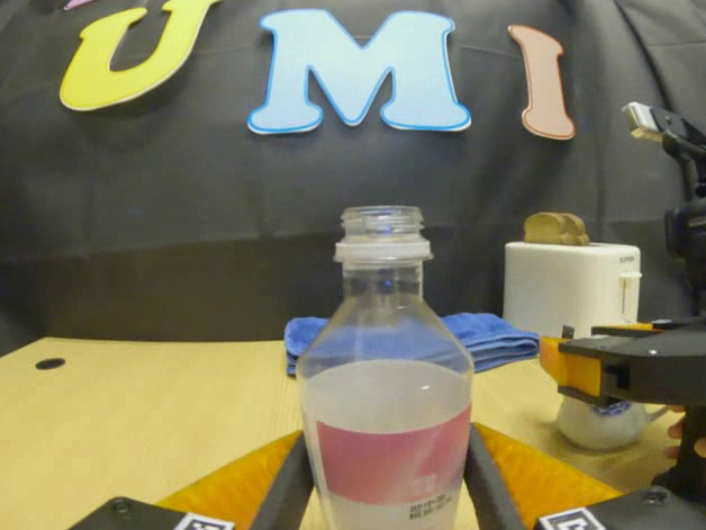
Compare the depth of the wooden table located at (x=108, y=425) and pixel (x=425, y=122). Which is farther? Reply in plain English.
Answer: Looks like pixel (x=425, y=122).
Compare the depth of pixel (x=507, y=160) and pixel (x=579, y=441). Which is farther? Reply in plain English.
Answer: Looks like pixel (x=507, y=160).
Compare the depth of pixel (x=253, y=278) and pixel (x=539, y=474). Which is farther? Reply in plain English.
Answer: Looks like pixel (x=253, y=278).
